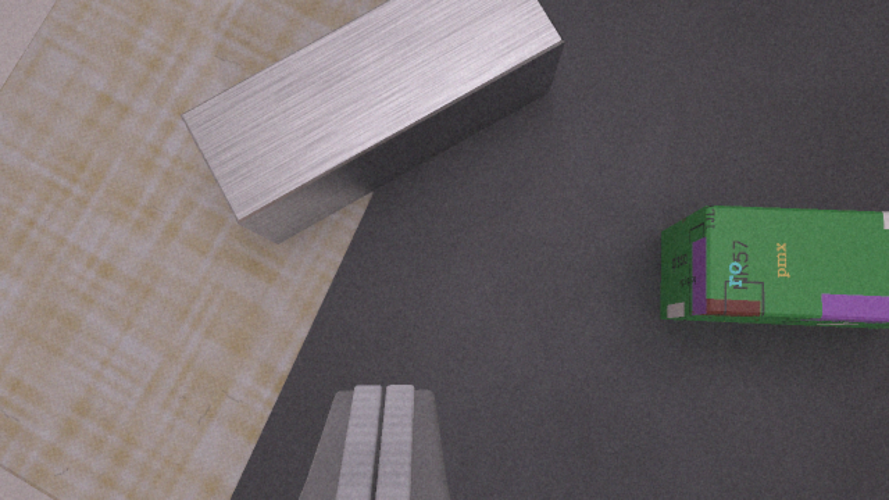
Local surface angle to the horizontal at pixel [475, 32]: 0°
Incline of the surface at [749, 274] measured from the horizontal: 0°
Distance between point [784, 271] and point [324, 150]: 13 cm
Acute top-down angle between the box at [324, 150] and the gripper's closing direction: 29°
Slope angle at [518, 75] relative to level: 89°
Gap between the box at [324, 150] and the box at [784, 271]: 6 cm
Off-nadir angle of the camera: 7°
